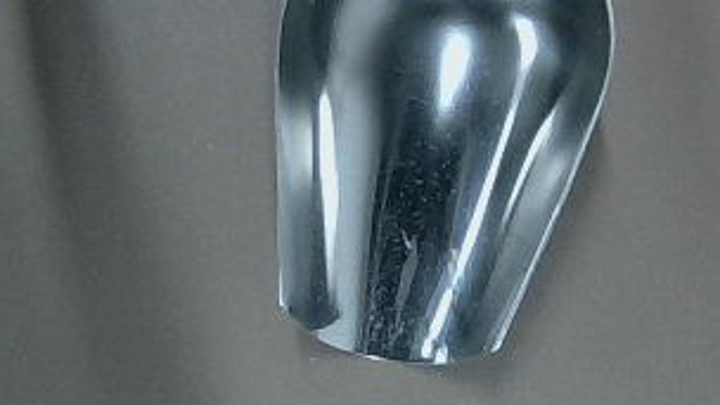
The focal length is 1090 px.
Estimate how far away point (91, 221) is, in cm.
35.9
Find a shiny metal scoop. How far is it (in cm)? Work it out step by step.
Location: (446, 152)
Edge pixels: (283, 16), (610, 57)
Span in the image = √((610 − 283)² + (57 − 16)²) = 330 px
Real span ≈ 9.8 cm
Depth = focal length × real span / span in the image = 1090 × 9.8 / 330 = 32.4 cm
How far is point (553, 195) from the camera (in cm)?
33.4
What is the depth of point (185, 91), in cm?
35.6
